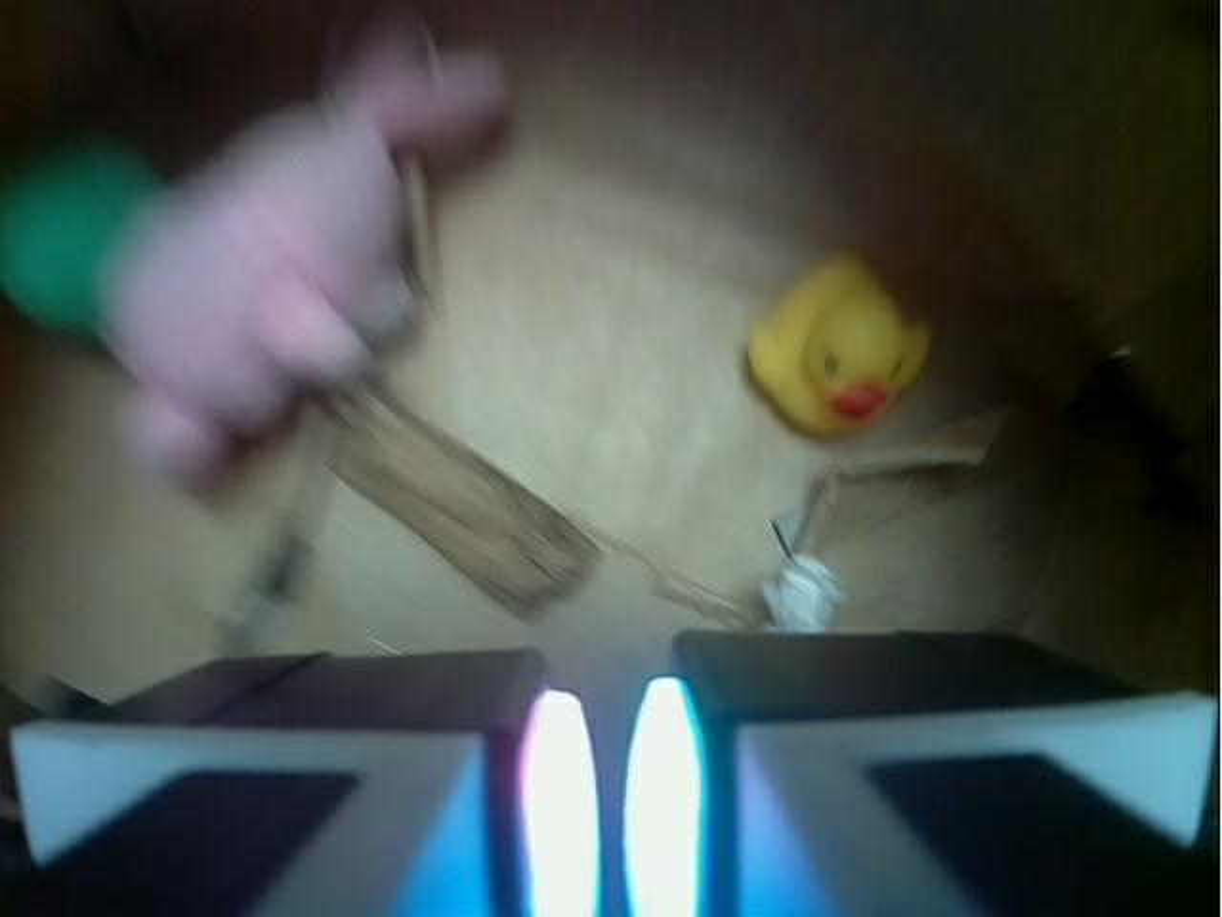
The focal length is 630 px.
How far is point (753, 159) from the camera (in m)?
0.136
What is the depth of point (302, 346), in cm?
11.3
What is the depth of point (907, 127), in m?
0.112
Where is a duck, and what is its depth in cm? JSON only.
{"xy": [833, 352], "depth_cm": 11.8}
